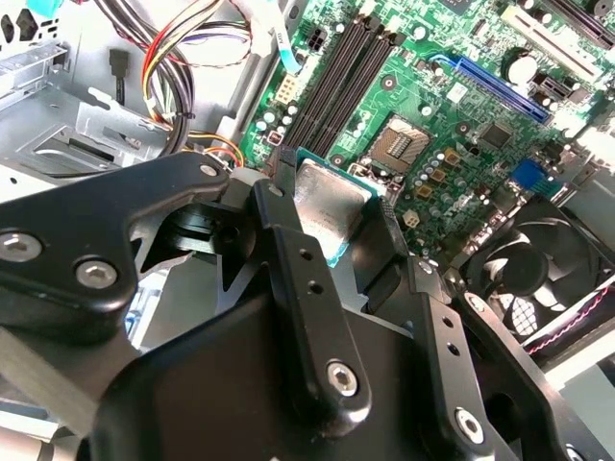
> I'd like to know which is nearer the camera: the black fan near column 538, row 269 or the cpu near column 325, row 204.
the cpu
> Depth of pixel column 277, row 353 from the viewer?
7.1 cm
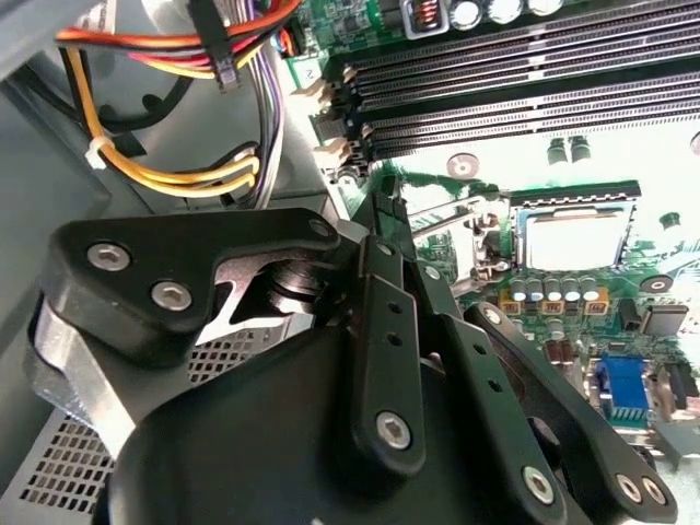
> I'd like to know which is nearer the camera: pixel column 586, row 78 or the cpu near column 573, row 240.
pixel column 586, row 78
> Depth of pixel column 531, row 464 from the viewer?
7.1 cm
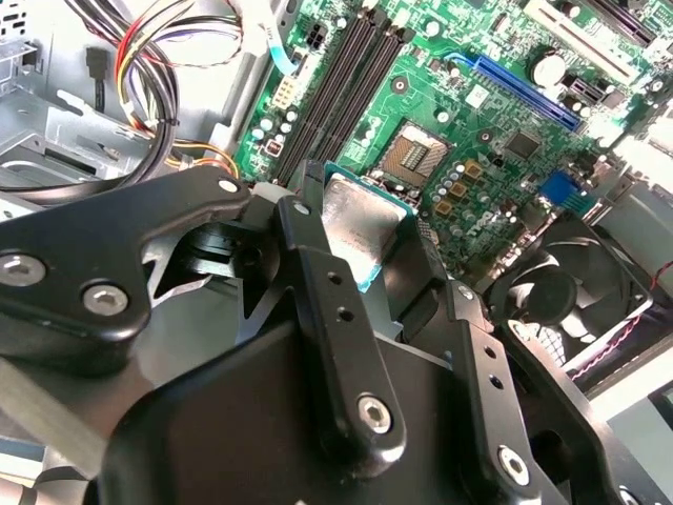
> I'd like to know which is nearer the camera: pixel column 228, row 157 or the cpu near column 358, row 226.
the cpu near column 358, row 226
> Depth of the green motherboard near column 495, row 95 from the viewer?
28.6 cm
